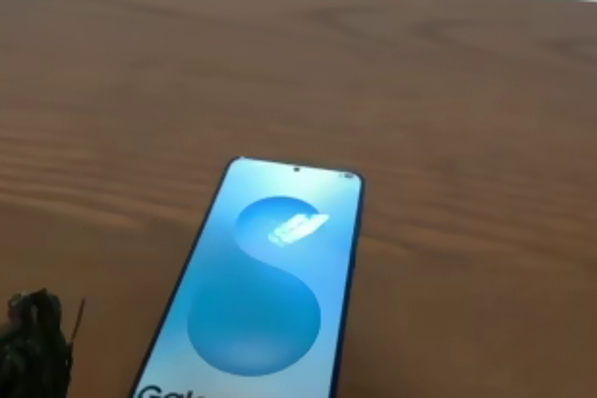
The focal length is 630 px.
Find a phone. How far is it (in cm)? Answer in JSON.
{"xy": [236, 377], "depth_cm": 23.6}
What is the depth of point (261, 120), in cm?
38.5
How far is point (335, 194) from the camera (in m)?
0.326
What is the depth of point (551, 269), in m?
0.312
